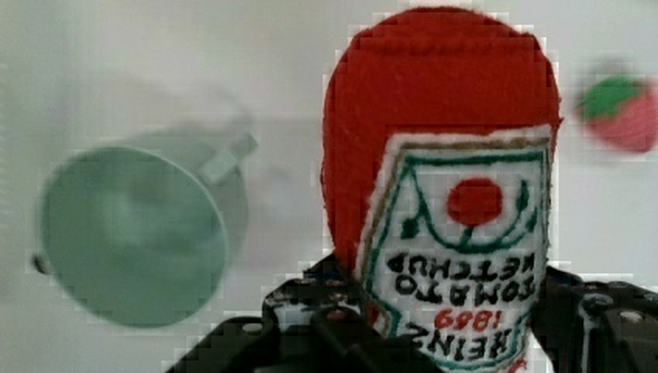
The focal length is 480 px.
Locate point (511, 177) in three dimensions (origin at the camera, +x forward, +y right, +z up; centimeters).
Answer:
(11.2, 4.1, 0.1)

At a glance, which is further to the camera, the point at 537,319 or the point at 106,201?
the point at 106,201

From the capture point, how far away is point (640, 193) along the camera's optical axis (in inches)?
12.75

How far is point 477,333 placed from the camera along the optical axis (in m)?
0.122

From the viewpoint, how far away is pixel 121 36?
0.314 m

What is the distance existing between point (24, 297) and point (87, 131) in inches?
4.38

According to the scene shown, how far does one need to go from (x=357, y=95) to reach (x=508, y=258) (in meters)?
0.054

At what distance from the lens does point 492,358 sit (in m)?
0.125

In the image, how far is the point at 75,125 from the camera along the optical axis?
310 millimetres

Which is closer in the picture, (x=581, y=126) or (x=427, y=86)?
(x=427, y=86)

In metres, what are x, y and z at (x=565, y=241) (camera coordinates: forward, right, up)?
(0.318, 0.152, -0.040)

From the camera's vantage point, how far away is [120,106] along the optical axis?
0.313m

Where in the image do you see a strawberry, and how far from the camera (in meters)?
(616, 114), 0.316 meters

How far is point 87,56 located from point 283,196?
156 millimetres

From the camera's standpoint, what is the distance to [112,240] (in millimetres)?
308

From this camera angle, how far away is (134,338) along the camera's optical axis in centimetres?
29.9

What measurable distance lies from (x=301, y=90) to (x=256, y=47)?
0.135 ft
